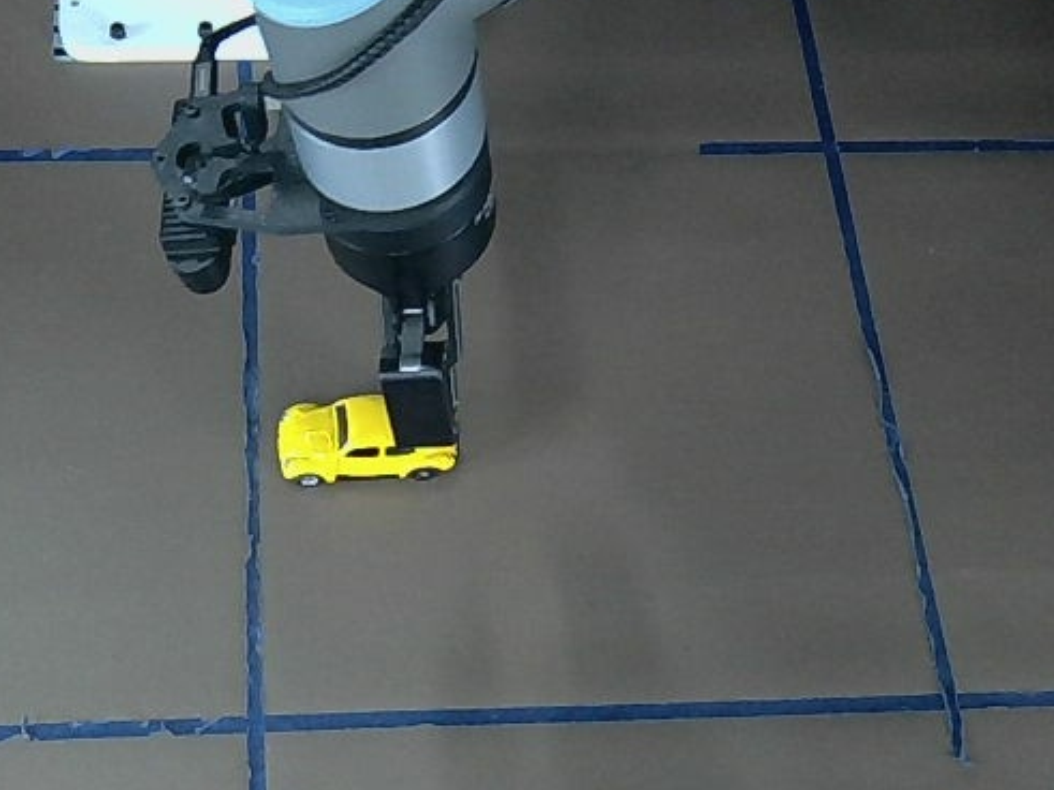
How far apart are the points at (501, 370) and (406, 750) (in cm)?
25.7
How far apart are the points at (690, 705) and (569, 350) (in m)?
0.242
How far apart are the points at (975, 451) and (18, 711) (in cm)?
60.4
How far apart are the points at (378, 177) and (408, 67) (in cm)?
5.1
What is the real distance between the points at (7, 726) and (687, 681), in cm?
38.7
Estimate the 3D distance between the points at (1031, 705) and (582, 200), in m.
0.424
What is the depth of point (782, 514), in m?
0.905
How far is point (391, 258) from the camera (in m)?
0.594
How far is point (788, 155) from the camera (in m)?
1.014
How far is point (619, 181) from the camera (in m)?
1.004
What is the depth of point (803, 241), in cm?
98.3
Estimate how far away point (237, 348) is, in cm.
93.1
